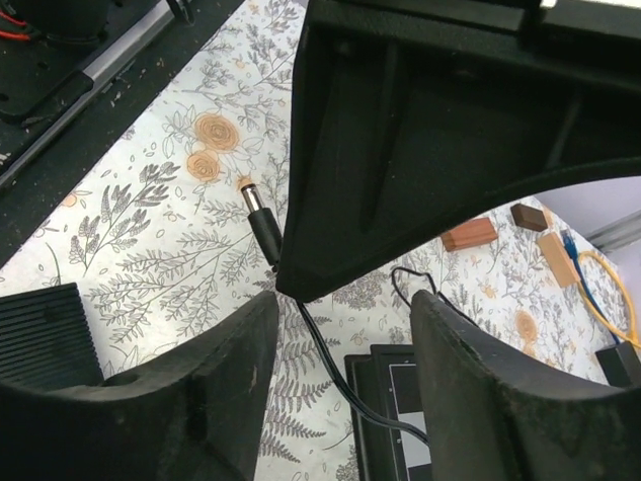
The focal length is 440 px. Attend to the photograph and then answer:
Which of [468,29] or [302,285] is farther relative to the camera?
[302,285]

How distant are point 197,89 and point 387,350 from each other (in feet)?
0.915

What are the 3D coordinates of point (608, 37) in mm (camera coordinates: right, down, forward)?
(46, -33, 68)

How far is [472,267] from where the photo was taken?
49.9cm

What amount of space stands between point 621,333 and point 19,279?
0.698 meters

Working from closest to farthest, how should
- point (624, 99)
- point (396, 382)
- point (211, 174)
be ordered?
point (624, 99) → point (396, 382) → point (211, 174)

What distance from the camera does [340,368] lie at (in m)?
0.350

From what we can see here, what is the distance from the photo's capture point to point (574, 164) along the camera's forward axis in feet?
0.274

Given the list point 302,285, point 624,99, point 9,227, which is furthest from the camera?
point 9,227

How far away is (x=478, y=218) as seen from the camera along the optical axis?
523 mm

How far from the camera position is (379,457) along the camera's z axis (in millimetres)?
307

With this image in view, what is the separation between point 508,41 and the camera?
8.0 centimetres

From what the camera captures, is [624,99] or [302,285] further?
[302,285]

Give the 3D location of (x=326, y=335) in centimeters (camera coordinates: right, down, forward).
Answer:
(0.5, 7.7, 35.6)

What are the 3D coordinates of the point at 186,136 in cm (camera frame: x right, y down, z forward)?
(-11.0, -8.6, 36.9)

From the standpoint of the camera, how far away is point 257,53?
46.0 cm

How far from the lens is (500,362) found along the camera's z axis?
8.2 cm

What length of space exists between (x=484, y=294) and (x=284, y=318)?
26.1 centimetres

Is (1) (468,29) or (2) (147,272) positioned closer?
(1) (468,29)

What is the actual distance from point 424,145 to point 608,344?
639 millimetres

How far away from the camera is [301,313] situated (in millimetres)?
350

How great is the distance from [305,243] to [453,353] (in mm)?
55

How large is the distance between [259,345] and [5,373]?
0.178 metres
